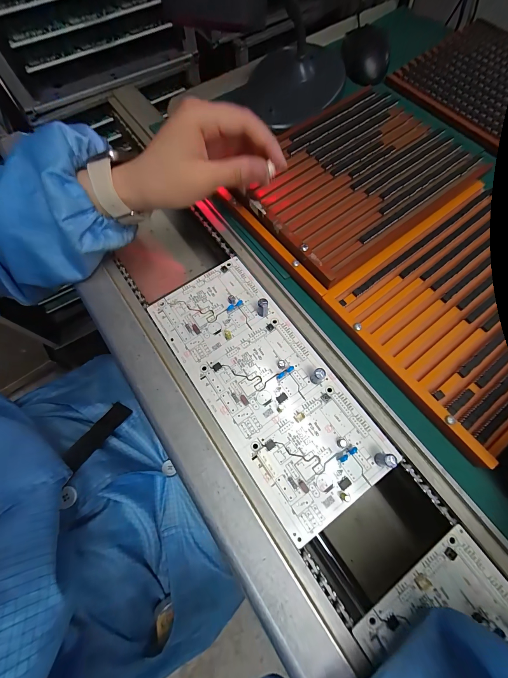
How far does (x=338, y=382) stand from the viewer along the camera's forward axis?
25.5 centimetres

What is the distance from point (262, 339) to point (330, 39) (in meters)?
0.507

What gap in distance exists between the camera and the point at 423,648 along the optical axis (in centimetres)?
16.4

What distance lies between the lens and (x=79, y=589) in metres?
0.259

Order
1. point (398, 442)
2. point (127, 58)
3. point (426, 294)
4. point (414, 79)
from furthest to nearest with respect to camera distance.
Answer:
1. point (127, 58)
2. point (414, 79)
3. point (426, 294)
4. point (398, 442)

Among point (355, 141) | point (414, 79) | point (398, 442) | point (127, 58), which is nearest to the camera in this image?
point (398, 442)

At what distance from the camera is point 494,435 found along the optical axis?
0.700ft

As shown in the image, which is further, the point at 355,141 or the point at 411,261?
the point at 355,141

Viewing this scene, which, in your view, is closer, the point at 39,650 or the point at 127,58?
the point at 39,650

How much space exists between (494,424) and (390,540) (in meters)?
0.171

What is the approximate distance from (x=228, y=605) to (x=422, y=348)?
41.1cm

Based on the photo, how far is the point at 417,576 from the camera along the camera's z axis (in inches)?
7.98

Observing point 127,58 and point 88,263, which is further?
point 127,58

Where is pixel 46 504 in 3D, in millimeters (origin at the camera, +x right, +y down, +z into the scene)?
(-143, 114, 189)

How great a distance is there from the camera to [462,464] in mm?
218

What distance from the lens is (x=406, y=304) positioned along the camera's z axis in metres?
0.257

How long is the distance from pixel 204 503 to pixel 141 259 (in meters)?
0.365

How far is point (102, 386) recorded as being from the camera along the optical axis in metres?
0.386

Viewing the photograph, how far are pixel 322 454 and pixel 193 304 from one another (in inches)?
7.43

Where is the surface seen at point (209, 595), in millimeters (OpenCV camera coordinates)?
(-55, 315, 338)

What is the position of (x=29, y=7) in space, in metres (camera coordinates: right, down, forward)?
(-0.317, -0.468, 0.389)

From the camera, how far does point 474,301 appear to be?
9.93 inches

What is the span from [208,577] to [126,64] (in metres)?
0.811
